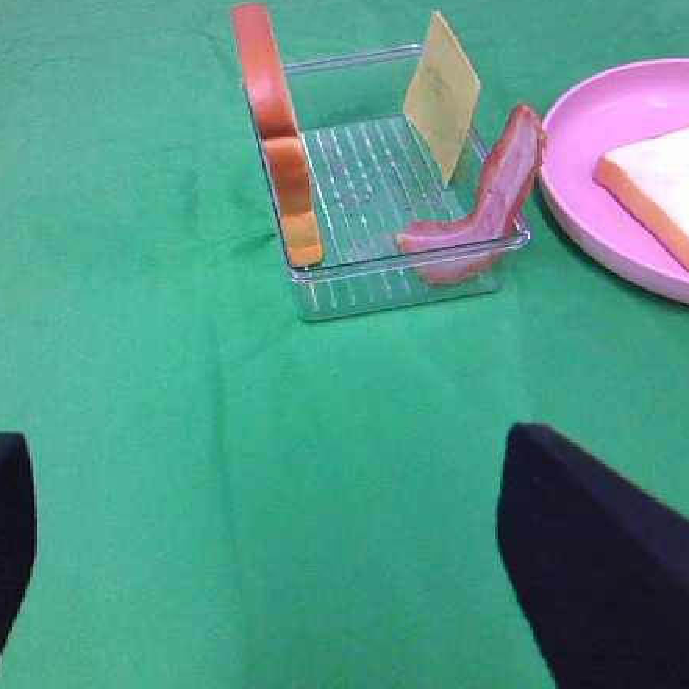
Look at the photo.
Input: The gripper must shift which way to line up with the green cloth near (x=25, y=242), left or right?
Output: left
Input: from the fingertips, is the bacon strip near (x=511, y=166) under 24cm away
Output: no
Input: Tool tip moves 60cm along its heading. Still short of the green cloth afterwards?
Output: no
